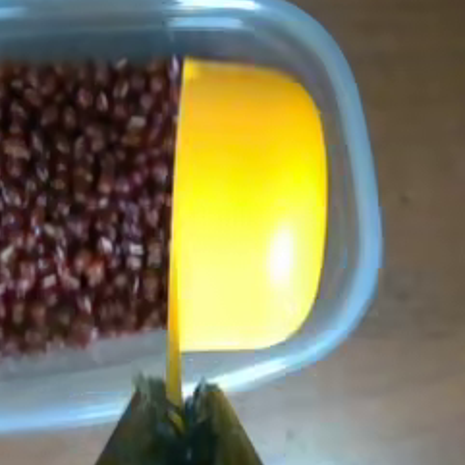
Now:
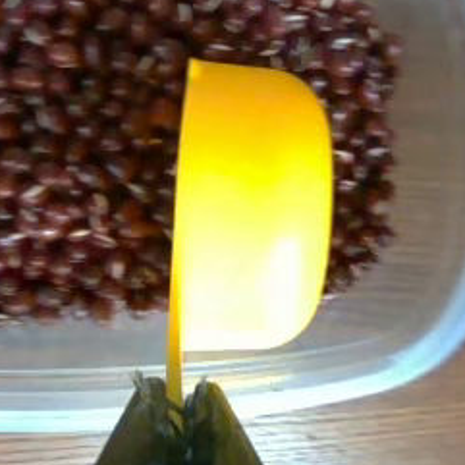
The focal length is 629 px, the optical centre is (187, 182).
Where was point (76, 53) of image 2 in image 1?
[25, 144]
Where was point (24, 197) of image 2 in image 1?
[0, 259]
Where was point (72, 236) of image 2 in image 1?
[44, 283]
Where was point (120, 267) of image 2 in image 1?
[88, 301]
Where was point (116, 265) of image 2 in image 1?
[85, 300]
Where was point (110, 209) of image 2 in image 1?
[69, 258]
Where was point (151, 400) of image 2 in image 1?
on the gripper
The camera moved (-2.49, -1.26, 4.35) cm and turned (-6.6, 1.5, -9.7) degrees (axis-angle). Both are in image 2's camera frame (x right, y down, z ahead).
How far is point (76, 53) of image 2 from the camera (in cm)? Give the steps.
Match in image 1: (25, 144)
Lens distortion: small
Corrected for the turn = (25, 144) rotated by (6.6, -1.5, 9.7) degrees = (20, 41)
Disparity in x = 20 - 76 = -56 px
Pixels from centre = 20 - 187 = -167 px
Depth = (focal length · move right - pixels from centre · move ahead) / disparity = (629 · (-2.49) - (-167) · 4.35) / (-56) = (-1566.21 - (-726.45)) / (-56) = -839.76 / (-56) = 15.0 cm
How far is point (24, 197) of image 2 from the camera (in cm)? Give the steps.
Match in image 1: (0, 259)
Lens distortion: small
Corrected for the turn = (0, 259) rotated by (6.6, -1.5, 9.7) degrees = (-21, 153)
Disparity in x = -21 - 24 = -45 px
Pixels from centre = -21 - 187 = -208 px
Depth = (focal length · move right - pixels from centre · move ahead) / disparity = (629 · (-2.49) - (-208) · 4.35) / (-45) = (-1566.21 - (-904.8)) / (-45) = -661.41 / (-45) = 14.7 cm
